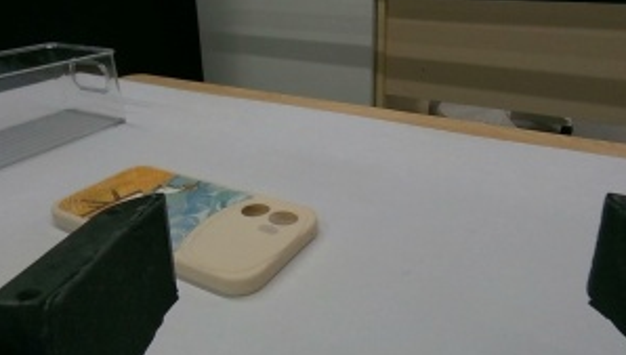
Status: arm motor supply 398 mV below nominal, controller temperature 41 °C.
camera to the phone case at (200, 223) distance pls The depth is 27.9 cm.
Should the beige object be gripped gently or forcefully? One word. Gently
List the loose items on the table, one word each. Case, container
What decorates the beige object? Orange and blue painted-style artwork
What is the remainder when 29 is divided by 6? The remainder is 5
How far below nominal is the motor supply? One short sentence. The motor supply is 398 mV below nominal.
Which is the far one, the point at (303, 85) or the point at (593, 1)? That would be the point at (303, 85).
